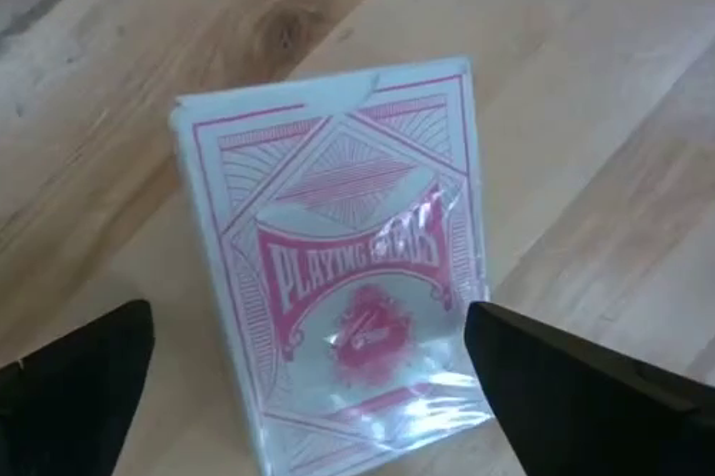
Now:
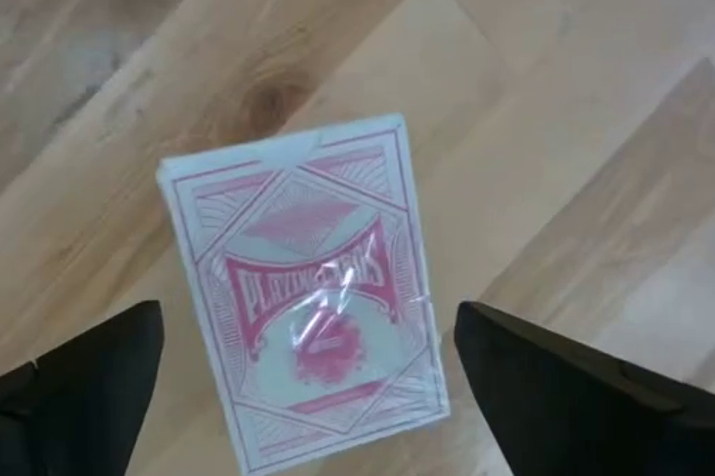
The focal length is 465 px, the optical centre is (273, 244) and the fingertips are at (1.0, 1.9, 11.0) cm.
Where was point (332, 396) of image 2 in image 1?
[375, 400]
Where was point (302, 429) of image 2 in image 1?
[340, 441]
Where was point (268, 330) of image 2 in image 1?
[305, 321]
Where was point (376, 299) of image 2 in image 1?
[430, 281]
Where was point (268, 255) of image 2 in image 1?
[308, 226]
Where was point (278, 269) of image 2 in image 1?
[319, 244]
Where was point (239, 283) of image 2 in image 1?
[272, 262]
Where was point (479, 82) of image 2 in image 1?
[520, 24]
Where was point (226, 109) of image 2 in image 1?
[234, 35]
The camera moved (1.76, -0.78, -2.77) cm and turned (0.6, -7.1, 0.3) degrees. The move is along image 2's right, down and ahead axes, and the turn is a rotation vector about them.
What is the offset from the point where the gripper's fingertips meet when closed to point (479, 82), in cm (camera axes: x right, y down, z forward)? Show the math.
In image 1: (520, 24)
Lens distortion: small
Without the rotation = (520, 24) rotated by (-0.6, 7.1, -0.3) degrees = (597, 11)
Disparity in x = 597 - 479 = 118 px
Pixels from centre = 597 - 273 = 324 px
Depth = (focal length * move right - pixels from centre * move ahead) / disparity = (465 * 1.76 - 324 * (-2.77)) / 118 = (818.4 - (-897.48)) / 118 = 1715.88 / 118 = 14.5 cm
Right of the camera = (x - centre x) * depth / focal length = (479 - 273) * 14.5 / 465 = 6.4 cm
Down from the camera = (y - centre y) * depth / focal length = (82 - 244) * 14.5 / 465 = -5.1 cm
Offset = (right, down, depth) - fingertips = (6.4, -5.1, 14.5) - (1.0, 1.9, 11.0) = (5.4, -7.0, 3.5) cm
Between the fingers? no
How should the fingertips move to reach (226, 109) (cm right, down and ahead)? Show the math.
In image 1: (234, 35)
Lens distortion: small
Without the rotation = (234, 35) rotated by (-0.6, 7.1, -0.3) degrees = (291, 41)
Disparity in y = 41 - 109 = -68 px
Pixels from centre = 41 - 244 = -203 px
Depth = (focal length * move down - pixels from centre * move ahead) / disparity = (465 * (-0.78) - (-203) * (-2.77)) / (-68) = (-362.7 - 562.31) / (-68) = -925.01 / (-68) = 13.6 cm
Right of the camera = (x - centre x) * depth / focal length = (226 - 273) * 13.6 / 465 = -1.4 cm
Down from the camera = (y - centre y) * depth / focal length = (109 - 244) * 13.6 / 465 = -3.9 cm
Offset = (right, down, depth) - fingertips = (-1.4, -3.9, 13.6) - (1.0, 1.9, 11.0) = (-2.4, -5.8, 2.6) cm
Between the fingers? no
